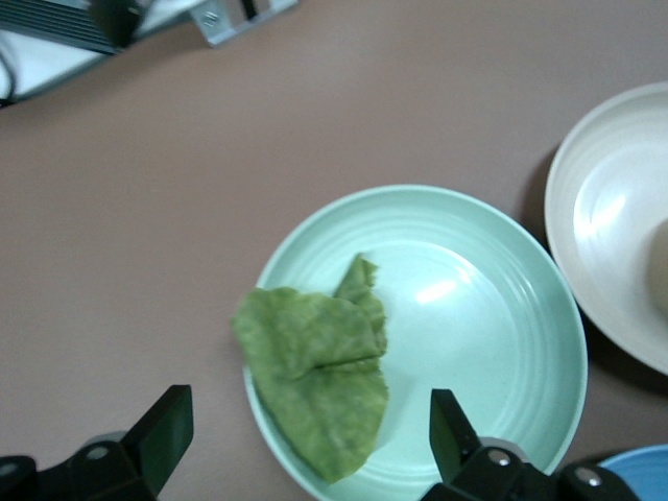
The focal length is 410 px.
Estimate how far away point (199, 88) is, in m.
0.319
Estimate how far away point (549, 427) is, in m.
0.230
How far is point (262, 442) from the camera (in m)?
0.253
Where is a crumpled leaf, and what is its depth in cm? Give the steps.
Position in the image: (318, 360)
Edge pixels: (303, 294), (361, 467)
Apparent span = √((361 - 303)² + (467 - 294)²) = 182 px
Physical span ≈ 10.4 cm
Depth = focal length · physical span / apparent span = 410 · 10.4 / 182 = 23.4 cm
